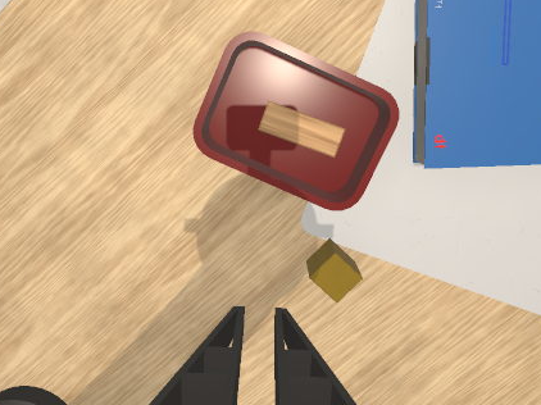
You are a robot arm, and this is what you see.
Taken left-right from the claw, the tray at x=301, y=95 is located 2.9 cm right.
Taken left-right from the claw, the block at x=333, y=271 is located 5.2 cm right.
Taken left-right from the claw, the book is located 17.1 cm right.
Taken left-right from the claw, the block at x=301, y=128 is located 2.8 cm right.
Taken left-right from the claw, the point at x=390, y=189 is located 10.2 cm right.
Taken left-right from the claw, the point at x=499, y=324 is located 20.0 cm right.
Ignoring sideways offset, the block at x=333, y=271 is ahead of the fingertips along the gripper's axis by 18.0 cm.
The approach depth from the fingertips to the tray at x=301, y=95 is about 21.3 cm.
